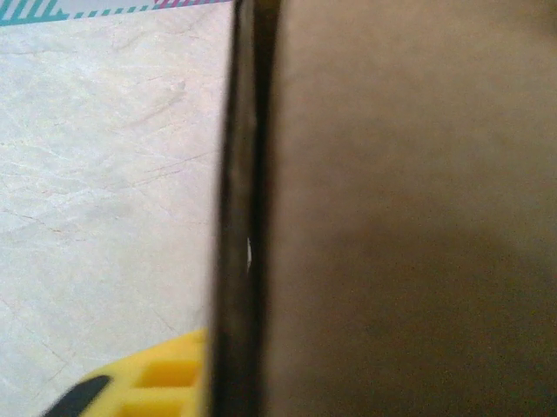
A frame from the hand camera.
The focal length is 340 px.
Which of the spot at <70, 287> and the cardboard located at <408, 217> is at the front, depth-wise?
The cardboard located at <408, 217>.
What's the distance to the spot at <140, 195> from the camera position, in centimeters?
Somewhere near 20.5 centimeters.
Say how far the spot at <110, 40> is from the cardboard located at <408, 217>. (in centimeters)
Roughly 32.3 centimeters in a straight line.
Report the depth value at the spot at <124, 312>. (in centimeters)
About 16.5 centimeters.
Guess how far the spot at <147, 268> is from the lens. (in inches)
Roughly 7.1 inches.
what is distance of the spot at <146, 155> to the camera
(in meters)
0.223 meters or so.
